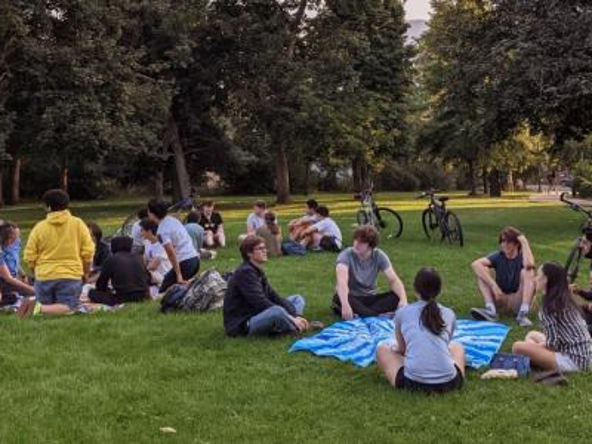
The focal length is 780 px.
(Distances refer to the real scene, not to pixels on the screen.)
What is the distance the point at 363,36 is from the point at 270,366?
28541 millimetres

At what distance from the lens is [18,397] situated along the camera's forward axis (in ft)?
18.9

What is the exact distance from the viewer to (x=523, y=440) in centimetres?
478

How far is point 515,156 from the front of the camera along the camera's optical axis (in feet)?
133

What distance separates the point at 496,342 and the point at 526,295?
1218 millimetres

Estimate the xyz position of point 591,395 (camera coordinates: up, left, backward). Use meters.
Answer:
(-1.26, -2.14, -5.59)

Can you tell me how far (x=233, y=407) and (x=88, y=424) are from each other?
98 centimetres

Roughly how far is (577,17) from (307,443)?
1574 centimetres

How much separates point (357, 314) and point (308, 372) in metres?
2.16

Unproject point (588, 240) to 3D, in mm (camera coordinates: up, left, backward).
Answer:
(-177, -2791, -7361)

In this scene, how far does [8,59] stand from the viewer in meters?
25.8

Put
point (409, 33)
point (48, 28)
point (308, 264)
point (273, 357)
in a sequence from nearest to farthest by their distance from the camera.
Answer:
point (273, 357) → point (308, 264) → point (48, 28) → point (409, 33)

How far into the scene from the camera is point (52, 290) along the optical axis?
9.00 metres

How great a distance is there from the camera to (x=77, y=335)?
7.88 meters

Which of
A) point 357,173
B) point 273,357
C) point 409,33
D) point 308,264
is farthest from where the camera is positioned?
point 357,173

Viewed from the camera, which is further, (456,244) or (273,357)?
(456,244)

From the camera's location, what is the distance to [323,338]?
24.2 ft

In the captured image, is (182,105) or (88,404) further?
(182,105)

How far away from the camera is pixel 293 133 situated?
33.0 m

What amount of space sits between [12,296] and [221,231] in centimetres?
714

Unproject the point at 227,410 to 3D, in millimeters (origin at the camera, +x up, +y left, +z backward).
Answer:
(-1315, 479, -5425)

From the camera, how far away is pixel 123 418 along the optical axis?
531 cm

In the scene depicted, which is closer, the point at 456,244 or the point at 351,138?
the point at 456,244
